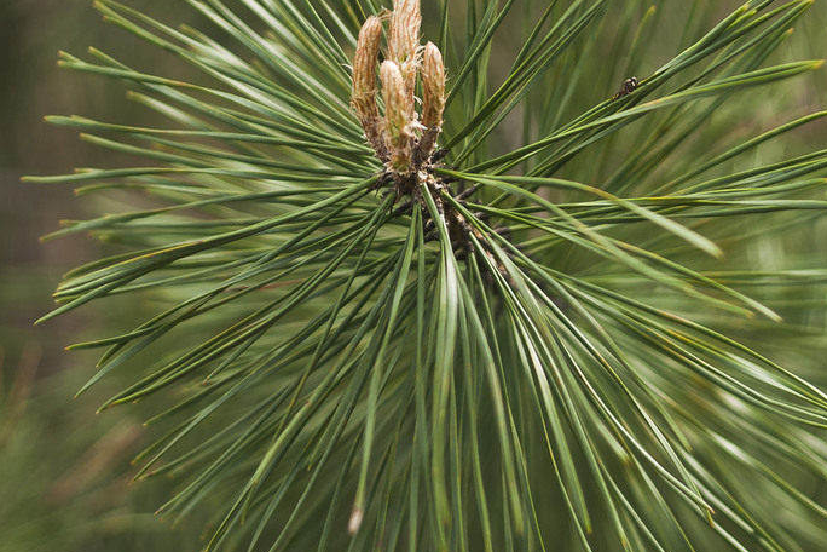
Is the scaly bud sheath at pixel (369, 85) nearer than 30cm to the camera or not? yes
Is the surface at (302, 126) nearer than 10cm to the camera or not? no
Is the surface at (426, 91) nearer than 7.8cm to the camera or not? no
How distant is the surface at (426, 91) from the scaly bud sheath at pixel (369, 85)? Measured in 3D, the distance from the scaly bud sheath at pixel (369, 85) to the surface at (426, 91) is 9mm.
